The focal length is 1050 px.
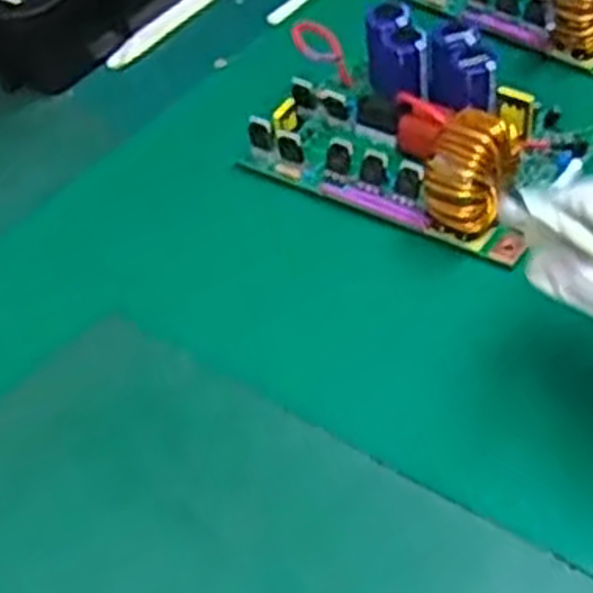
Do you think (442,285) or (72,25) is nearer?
(442,285)

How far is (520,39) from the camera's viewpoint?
0.711m

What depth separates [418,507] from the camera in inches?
19.03

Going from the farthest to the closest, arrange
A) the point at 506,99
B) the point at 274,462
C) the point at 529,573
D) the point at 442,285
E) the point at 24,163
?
the point at 24,163
the point at 506,99
the point at 442,285
the point at 274,462
the point at 529,573

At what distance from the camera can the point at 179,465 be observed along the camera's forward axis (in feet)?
1.710

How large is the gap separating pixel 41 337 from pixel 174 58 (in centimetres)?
25.9

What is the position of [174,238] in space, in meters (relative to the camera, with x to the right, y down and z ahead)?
(-0.072, -0.034, 0.634)

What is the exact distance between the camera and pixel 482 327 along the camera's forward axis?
0.559 metres

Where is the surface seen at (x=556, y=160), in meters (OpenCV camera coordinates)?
(0.157, -0.082, 0.629)

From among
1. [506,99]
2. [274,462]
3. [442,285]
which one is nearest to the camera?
[274,462]

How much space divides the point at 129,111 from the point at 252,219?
6.02 inches

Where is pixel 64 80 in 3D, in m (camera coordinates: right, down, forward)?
(-0.161, -0.150, 0.754)

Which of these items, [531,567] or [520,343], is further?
[520,343]

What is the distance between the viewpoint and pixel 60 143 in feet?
2.334

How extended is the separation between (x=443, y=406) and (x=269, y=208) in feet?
0.550

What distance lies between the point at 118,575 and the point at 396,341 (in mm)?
190

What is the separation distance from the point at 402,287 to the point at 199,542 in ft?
0.604

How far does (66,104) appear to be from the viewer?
2.443 ft

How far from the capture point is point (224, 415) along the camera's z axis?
1.783ft

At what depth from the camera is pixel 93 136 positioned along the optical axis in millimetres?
712

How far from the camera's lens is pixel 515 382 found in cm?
54.3

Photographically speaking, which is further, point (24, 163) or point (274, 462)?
point (24, 163)

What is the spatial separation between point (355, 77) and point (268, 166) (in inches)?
3.99
